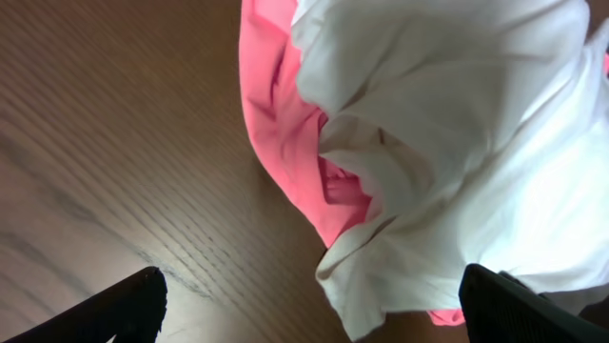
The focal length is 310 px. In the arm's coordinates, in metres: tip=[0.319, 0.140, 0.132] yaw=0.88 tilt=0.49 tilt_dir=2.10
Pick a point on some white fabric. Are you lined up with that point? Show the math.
White fabric: at (458, 86)
Spot straight below the gripper: (271, 216)
Gap right in the picture ~ 0.095 m
Gap up in the picture ~ 0.083 m
Picture right, in the arm's axes = (cos(yaw), sin(yaw)) = (cos(0.88), sin(0.88)) = (0.637, 0.771)
Picture up, in the arm's axes = (-sin(yaw), cos(yaw)) = (-0.771, 0.637)
Move = gap right * picture right + gap up * picture up = 0.095 * (0.637, 0.771) + 0.083 * (-0.771, 0.637) = (-0.003, 0.126) m
Target = tip + move = (0.319, 0.140) + (-0.003, 0.126) = (0.316, 0.266) m
Length of the move = sqrt((-0.003)**2 + 0.126**2) = 0.126 m
Lined up (within 0.02 m)? 0.126 >= 0.02, so no
